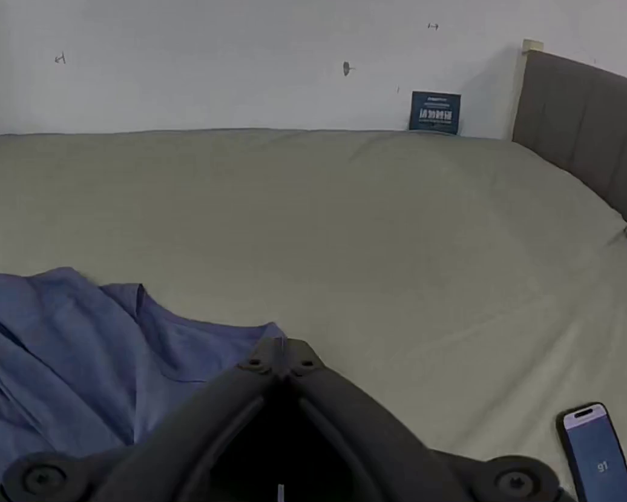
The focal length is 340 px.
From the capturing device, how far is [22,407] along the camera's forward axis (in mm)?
254

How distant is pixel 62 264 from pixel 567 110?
114.3 cm

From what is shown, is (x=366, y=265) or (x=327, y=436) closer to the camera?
(x=327, y=436)

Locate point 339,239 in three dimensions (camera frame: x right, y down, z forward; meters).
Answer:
(0.041, -0.017, 0.529)

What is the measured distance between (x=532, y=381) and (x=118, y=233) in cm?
61.8

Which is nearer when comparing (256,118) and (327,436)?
(327,436)

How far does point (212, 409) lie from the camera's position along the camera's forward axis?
0.248ft

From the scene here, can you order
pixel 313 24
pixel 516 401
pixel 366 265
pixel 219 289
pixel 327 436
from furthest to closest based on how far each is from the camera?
pixel 313 24 → pixel 366 265 → pixel 219 289 → pixel 516 401 → pixel 327 436

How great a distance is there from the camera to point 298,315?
0.41 meters

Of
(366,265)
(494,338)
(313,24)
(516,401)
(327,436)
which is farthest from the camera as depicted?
(313,24)

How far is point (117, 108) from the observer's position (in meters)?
0.94

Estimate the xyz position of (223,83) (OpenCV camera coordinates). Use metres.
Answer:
(-0.272, -0.502, 0.929)

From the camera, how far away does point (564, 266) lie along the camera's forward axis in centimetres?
45.9

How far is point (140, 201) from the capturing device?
1.930ft

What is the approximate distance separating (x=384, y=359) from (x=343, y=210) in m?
0.30

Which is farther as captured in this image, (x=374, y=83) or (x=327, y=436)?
(x=374, y=83)

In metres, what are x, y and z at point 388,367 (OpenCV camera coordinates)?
(0.080, 0.126, 0.356)

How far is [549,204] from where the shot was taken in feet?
1.96

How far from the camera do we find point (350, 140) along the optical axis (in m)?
0.89

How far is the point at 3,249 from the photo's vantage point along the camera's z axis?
434mm

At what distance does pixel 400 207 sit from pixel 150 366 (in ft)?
1.56

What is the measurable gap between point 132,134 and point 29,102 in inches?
20.55

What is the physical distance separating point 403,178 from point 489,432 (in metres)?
0.54
